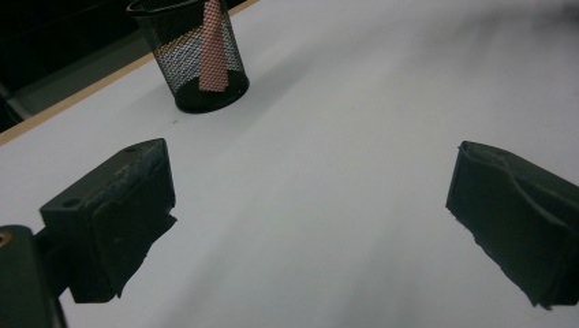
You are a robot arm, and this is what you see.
Prompt: Check which of pixel column 153, row 181 and pixel column 499, row 14 is farther from the camera. Answer in a sentence.
Response: It would be pixel column 499, row 14.

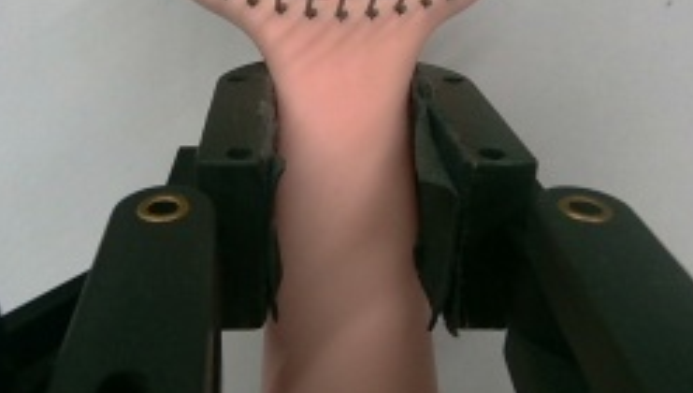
Prompt: Check which of pixel column 624, row 119 and pixel column 363, row 371 is farther from the camera. Answer in a sentence.
Response: It would be pixel column 624, row 119.

